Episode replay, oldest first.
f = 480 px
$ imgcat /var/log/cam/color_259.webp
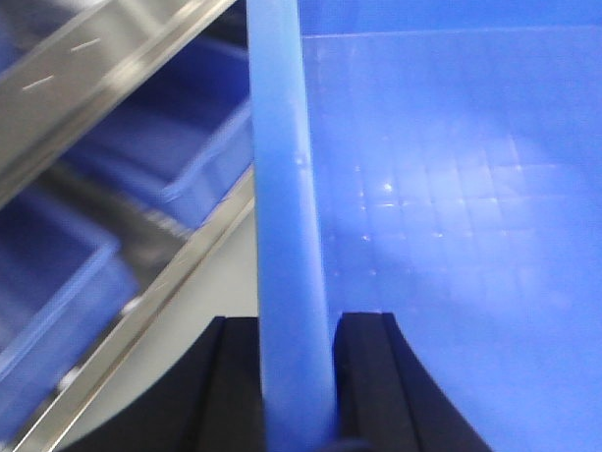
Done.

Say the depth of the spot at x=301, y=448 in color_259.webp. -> 8.4 centimeters.
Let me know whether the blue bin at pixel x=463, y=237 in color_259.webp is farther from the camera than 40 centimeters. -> No.
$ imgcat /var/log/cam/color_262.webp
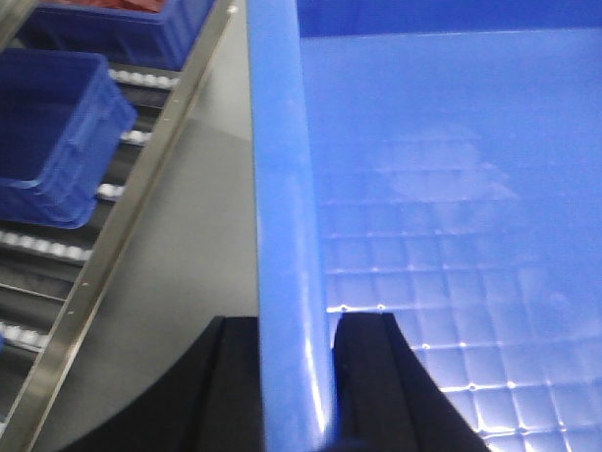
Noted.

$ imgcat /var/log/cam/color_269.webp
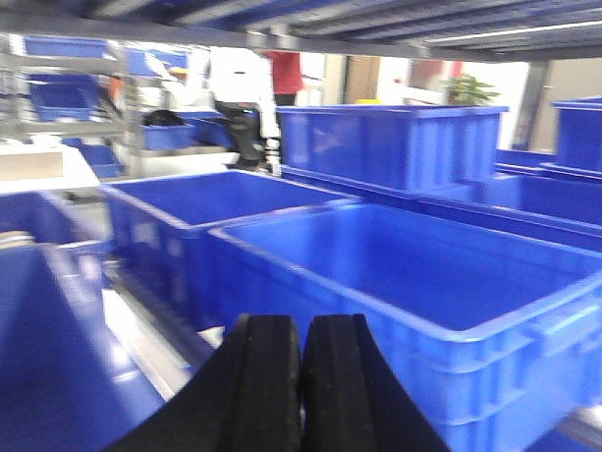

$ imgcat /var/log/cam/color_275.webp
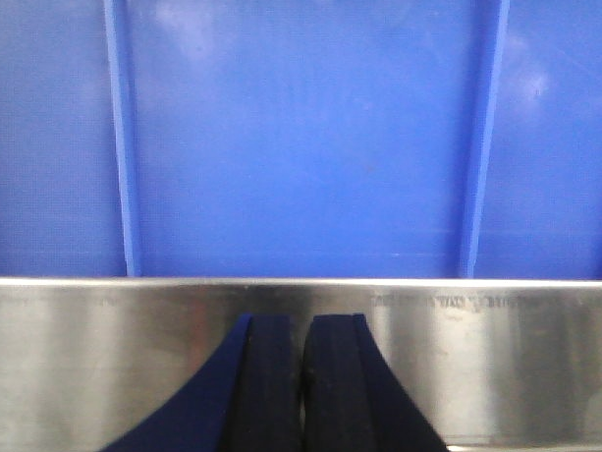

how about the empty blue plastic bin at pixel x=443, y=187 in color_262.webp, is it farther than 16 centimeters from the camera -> Yes.
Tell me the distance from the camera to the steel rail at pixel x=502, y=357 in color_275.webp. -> 20.1 centimeters.
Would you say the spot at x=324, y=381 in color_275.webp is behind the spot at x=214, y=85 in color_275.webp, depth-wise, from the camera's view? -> No.
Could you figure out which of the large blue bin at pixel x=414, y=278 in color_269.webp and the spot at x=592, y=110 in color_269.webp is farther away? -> The spot at x=592, y=110 in color_269.webp.
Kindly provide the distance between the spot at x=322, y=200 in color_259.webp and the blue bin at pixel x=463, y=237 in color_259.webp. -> 12.9 centimeters.
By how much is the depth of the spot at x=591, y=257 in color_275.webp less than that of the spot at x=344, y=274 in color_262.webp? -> 7.1 centimeters.
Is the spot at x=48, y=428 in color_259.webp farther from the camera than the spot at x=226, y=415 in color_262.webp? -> Yes.
